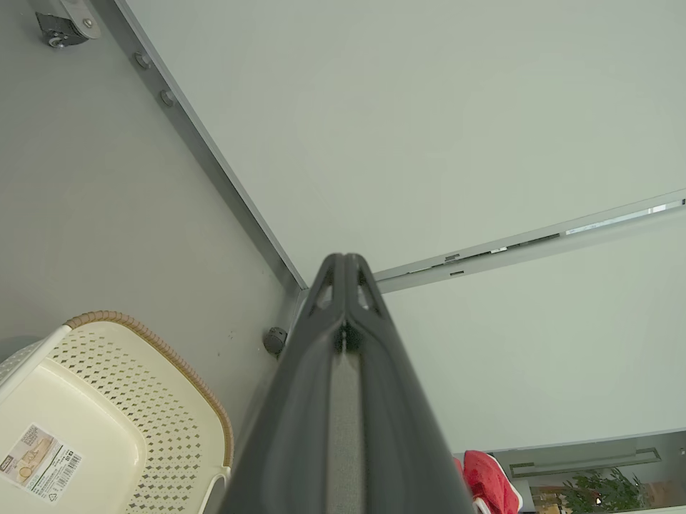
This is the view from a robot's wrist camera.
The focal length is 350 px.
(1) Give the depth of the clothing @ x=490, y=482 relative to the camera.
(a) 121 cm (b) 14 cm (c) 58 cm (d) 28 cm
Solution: (c) 58 cm
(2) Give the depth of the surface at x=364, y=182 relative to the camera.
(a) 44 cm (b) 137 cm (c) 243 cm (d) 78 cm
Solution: (d) 78 cm
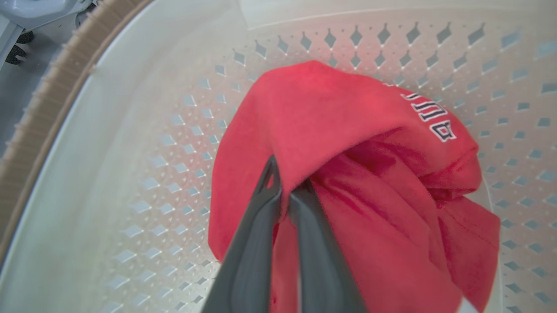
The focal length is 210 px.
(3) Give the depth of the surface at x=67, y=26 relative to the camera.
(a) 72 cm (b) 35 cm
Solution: (b) 35 cm
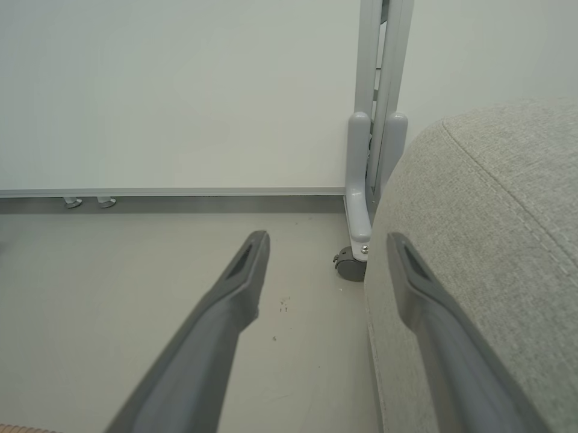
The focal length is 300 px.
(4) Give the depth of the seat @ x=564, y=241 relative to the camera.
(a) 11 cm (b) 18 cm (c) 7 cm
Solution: (a) 11 cm
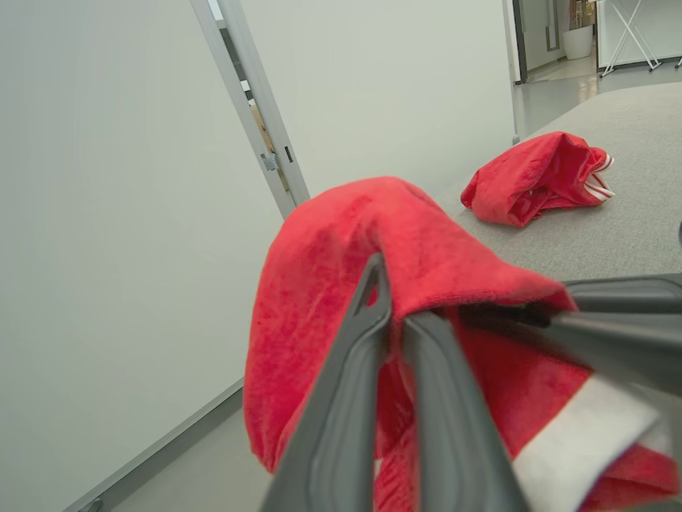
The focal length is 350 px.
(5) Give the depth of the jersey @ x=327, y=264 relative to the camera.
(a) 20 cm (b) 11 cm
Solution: (b) 11 cm
